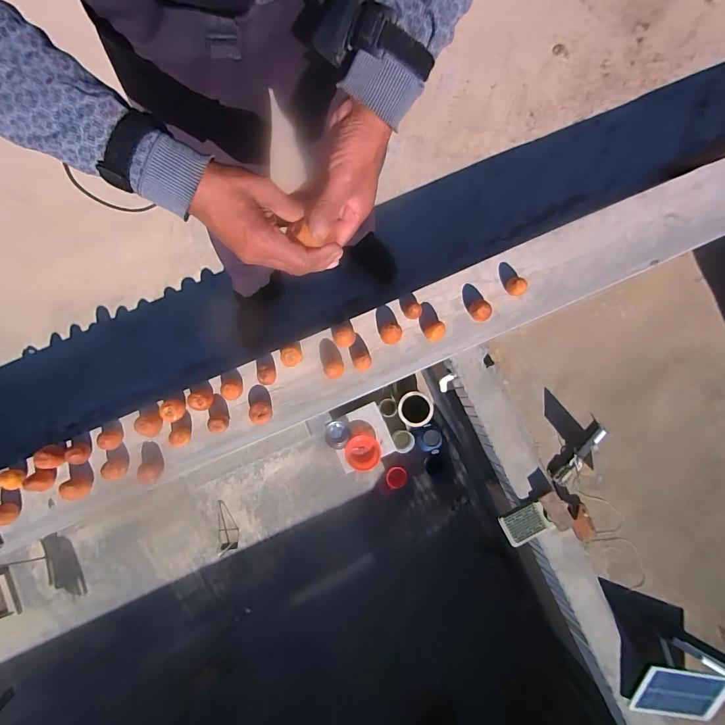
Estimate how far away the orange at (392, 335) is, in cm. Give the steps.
Endpoints: (379, 333), (402, 333)
True size: about 5.7 cm
Size in the image = 402 - 379 = 23 px
Focal length: about 370 px
Depth = focal length * true size / size in the image = 370 * 5.7 / 23 = 91.7 cm
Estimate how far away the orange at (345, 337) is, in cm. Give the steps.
Endpoints: (332, 336), (356, 336)
True size: about 5.9 cm
Size in the image = 356 - 332 = 24 px
Depth = focal length * true size / size in the image = 370 * 5.9 / 24 = 91.0 cm
